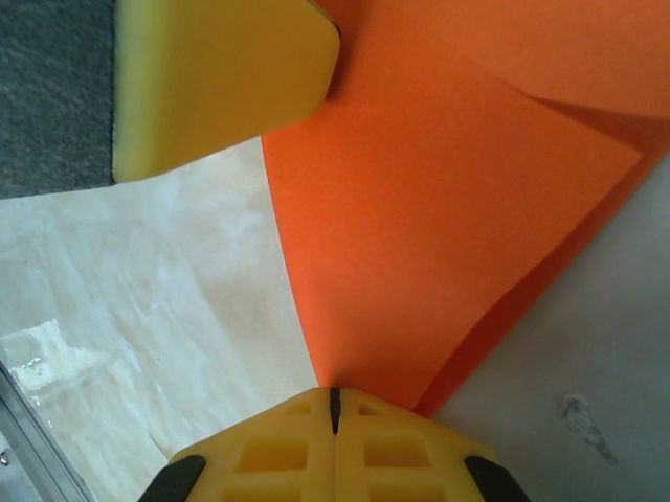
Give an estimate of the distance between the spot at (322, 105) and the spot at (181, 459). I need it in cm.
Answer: My estimate is 6.7 centimetres.
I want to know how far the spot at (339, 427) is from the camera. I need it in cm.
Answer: Its depth is about 7.3 centimetres.
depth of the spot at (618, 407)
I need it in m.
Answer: I'd estimate 0.062 metres.
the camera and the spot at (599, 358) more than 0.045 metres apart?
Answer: yes
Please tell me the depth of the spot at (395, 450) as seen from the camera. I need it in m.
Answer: 0.072 metres, roughly.
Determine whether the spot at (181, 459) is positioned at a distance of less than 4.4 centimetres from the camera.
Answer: no
